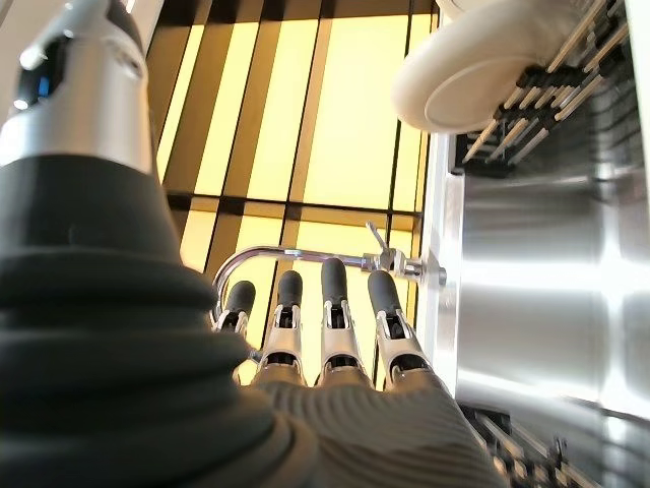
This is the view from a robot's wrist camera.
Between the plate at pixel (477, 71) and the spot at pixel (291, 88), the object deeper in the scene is the spot at pixel (291, 88).
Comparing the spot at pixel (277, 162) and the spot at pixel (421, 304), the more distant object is the spot at pixel (277, 162).
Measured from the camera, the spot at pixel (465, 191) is 483 mm away.
